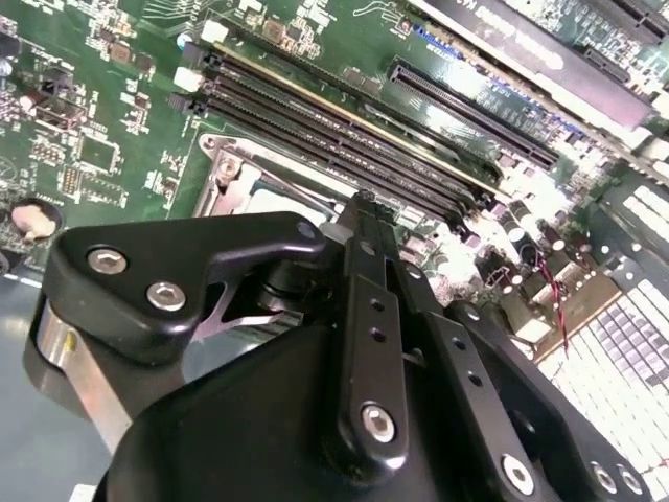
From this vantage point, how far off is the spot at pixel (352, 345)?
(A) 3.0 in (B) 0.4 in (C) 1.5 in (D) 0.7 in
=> A
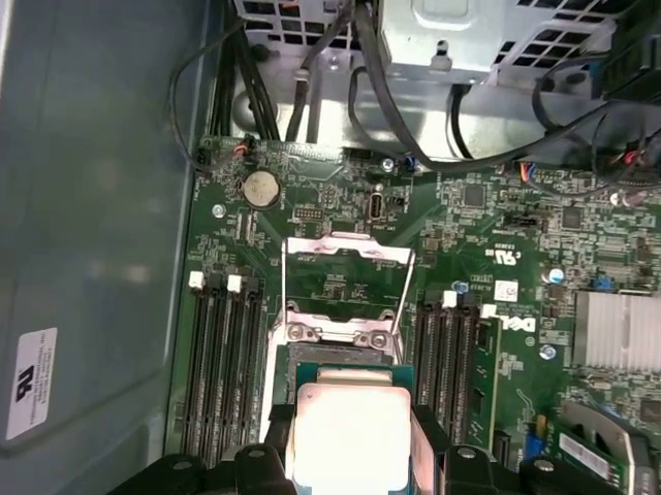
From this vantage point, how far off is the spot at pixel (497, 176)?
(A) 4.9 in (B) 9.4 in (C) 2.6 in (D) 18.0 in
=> B
